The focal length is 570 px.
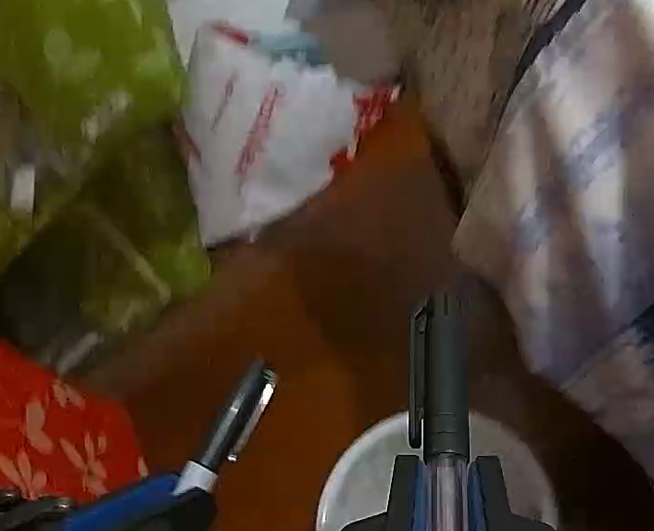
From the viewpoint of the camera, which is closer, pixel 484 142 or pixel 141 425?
pixel 484 142

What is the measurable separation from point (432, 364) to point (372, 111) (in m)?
0.801

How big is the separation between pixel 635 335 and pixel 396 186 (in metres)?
0.637

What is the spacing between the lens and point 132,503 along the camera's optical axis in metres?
0.185

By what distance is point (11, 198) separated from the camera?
0.562 m

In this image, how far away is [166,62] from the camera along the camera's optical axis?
1.798ft

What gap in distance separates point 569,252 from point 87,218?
0.649 metres

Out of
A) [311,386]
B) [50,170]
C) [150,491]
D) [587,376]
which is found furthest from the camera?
[311,386]

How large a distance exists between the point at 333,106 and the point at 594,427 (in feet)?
1.862

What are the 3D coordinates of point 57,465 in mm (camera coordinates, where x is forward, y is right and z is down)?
(562, -310, 208)

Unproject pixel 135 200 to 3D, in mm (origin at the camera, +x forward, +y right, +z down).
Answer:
(755, -264, -93)

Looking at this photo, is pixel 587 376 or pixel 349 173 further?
pixel 349 173

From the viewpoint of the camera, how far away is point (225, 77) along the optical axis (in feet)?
2.531

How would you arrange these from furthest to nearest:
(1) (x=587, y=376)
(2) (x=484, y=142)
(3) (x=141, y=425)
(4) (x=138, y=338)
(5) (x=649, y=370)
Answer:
(4) (x=138, y=338) > (3) (x=141, y=425) > (2) (x=484, y=142) > (1) (x=587, y=376) > (5) (x=649, y=370)

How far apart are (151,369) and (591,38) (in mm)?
786

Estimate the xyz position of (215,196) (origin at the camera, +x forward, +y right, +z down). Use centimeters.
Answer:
(85.8, -17.1, -10.5)

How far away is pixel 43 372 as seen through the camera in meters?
0.654

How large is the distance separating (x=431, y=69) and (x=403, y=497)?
0.313m

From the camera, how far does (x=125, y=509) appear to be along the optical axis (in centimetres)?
18.3

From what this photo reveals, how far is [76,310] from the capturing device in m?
0.824

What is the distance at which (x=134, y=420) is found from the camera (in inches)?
31.73

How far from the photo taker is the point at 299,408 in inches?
27.91

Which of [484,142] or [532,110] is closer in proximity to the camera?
[532,110]
